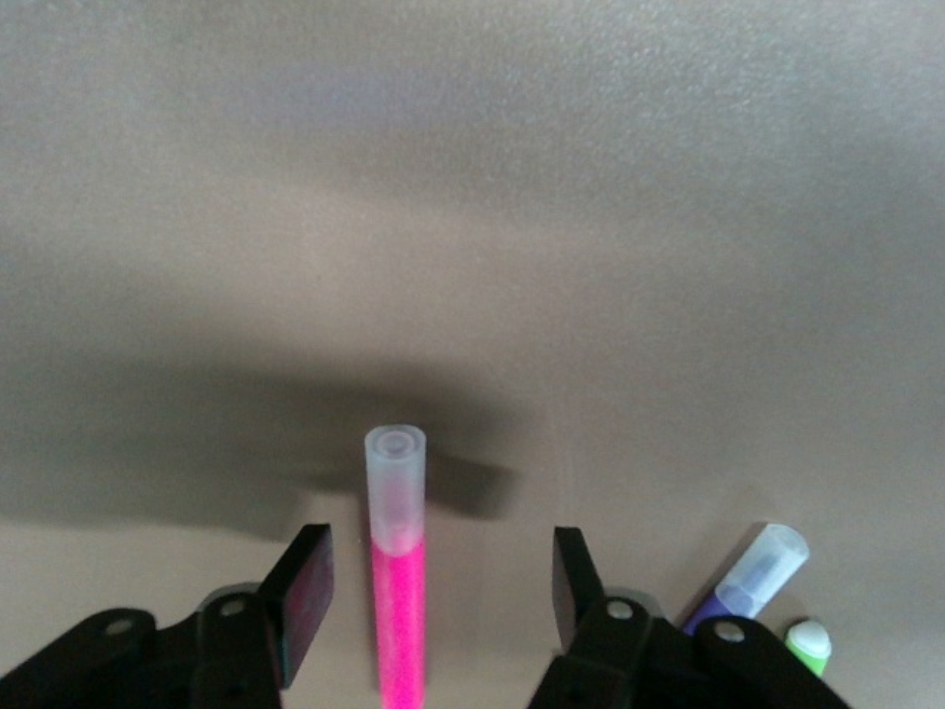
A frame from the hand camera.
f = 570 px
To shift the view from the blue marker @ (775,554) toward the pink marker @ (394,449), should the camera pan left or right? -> left
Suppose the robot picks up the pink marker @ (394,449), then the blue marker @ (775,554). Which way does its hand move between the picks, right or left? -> right
